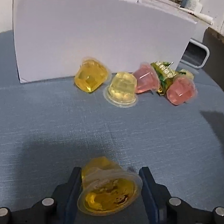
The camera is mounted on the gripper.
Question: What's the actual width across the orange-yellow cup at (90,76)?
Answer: 3.5 cm

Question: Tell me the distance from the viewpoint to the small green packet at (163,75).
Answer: 22.8 cm

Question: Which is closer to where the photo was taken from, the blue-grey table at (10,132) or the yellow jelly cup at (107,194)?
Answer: The yellow jelly cup

